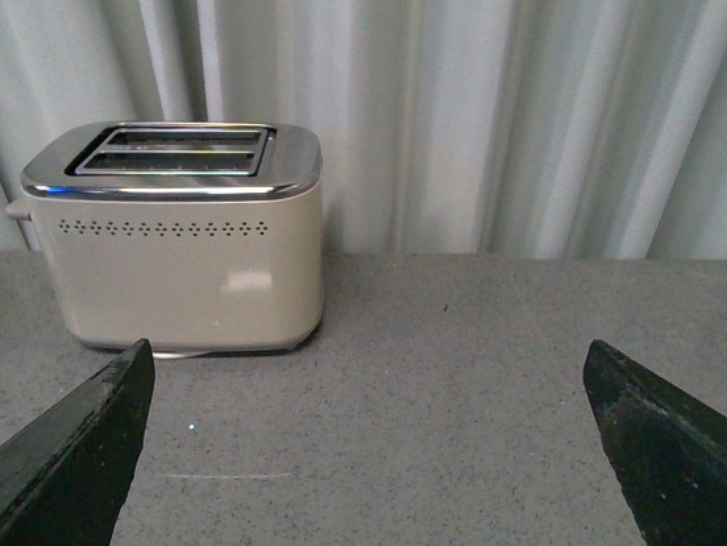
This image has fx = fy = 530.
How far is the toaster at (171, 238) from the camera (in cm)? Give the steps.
Real span ≈ 23.8 cm
Edge pixels: (38, 238), (320, 238)
Span in pixels = 320 - 38 = 282 px
Distance from the camera = focal length × real span / span in pixels = 530 × 23.8 / 282 = 44.7 cm
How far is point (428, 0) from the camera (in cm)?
55.2
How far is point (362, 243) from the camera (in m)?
0.678
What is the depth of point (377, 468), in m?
0.399
